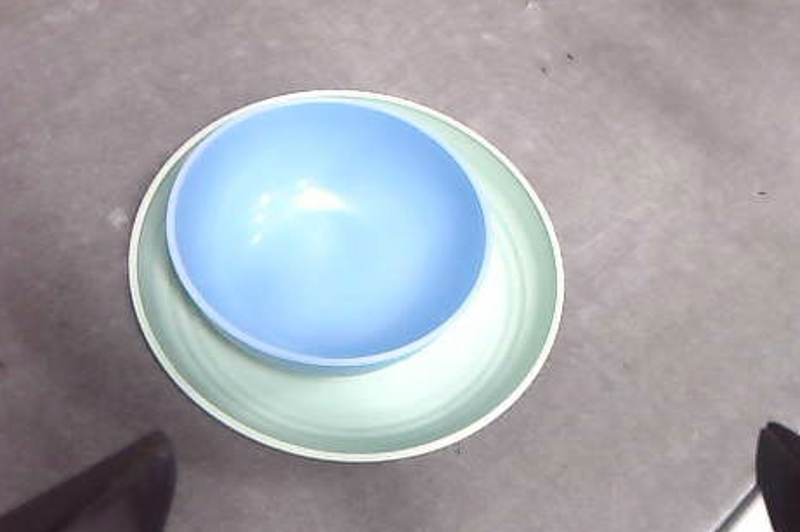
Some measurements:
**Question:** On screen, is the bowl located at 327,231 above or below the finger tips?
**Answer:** above

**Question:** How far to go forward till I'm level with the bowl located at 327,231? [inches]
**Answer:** approximately 10.8 in

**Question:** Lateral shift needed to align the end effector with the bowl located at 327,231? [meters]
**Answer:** left: 0.073 m

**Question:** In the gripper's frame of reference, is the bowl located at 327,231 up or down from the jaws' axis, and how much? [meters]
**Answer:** down: 0.055 m

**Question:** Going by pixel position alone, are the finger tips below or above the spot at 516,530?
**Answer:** above

